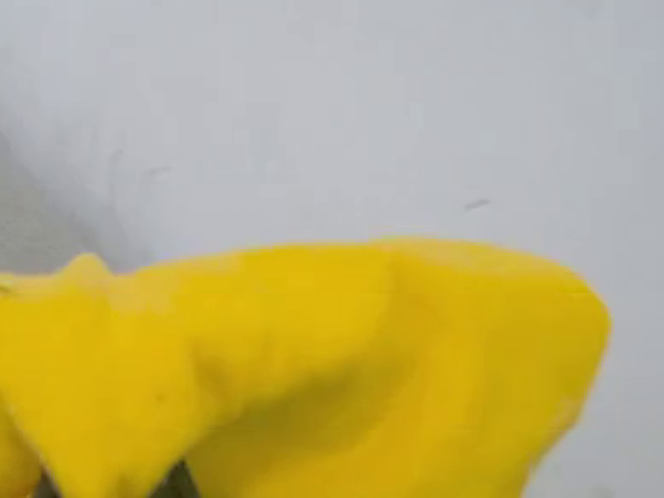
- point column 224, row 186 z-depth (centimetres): 57.0
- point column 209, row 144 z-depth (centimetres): 57.0
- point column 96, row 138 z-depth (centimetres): 62.5
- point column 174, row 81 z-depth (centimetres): 57.0
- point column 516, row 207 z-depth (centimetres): 47.2
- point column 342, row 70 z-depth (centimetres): 50.3
